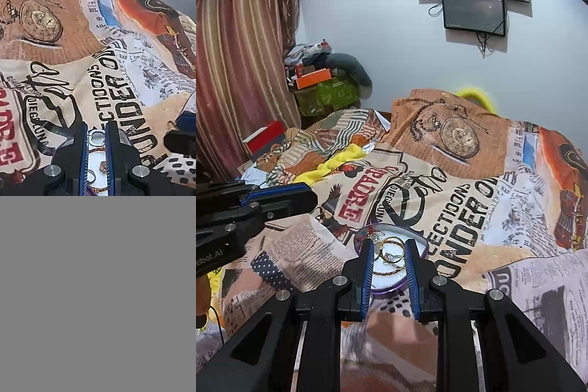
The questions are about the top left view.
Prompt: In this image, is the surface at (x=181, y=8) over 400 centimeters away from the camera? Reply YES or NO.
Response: NO

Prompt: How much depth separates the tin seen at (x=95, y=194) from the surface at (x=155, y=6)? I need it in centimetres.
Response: 48.7 centimeters

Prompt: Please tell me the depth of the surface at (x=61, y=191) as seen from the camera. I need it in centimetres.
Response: 7.7 centimeters

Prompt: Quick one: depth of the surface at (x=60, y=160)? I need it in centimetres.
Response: 9.4 centimeters

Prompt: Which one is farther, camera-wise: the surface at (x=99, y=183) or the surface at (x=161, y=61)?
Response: The surface at (x=161, y=61)

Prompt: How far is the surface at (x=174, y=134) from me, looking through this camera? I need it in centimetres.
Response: 15.2 centimeters

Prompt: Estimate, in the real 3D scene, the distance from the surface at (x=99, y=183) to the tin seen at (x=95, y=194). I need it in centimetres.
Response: 1.6 centimeters

